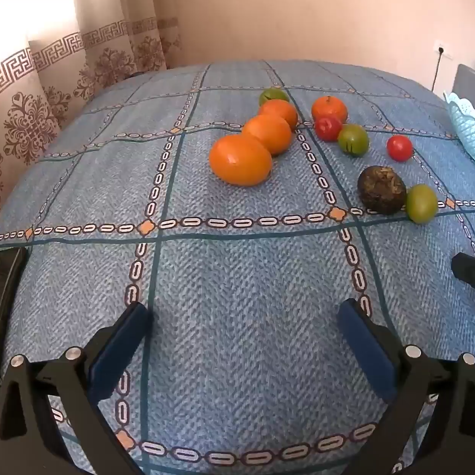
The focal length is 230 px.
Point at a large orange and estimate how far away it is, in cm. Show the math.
Location: (239, 159)
Edges: (212, 146), (268, 174)
Apparent span = sqrt((268 - 212)**2 + (174 - 146)**2) = 63 px
Physical span ~ 4.3 cm
Depth = focal length * physical span / apparent span = 230 * 4.3 / 63 = 15.7 cm
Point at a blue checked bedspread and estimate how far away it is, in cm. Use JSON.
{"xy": [246, 381], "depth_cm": 9.1}
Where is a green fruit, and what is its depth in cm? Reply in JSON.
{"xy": [421, 200], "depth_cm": 12.7}
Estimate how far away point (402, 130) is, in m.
0.224
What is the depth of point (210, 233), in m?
0.141
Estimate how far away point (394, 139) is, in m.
0.174
